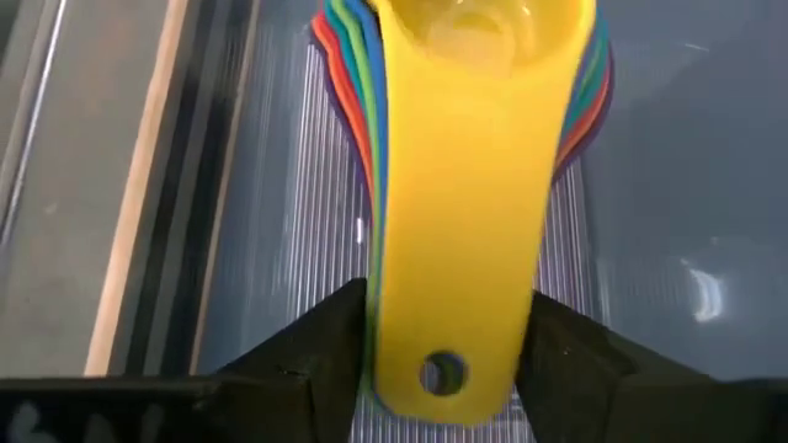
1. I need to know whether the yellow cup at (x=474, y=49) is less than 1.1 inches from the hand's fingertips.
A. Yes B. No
B. No
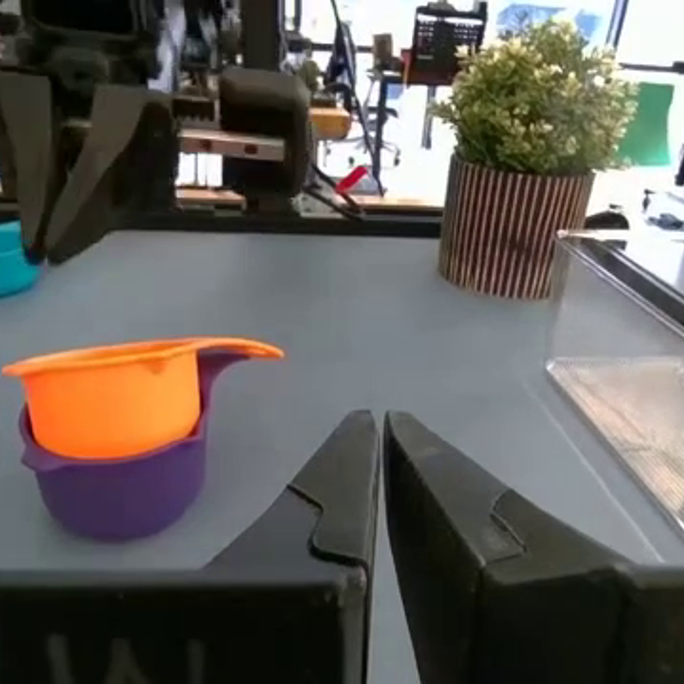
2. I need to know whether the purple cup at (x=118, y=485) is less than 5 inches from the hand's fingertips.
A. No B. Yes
A. No
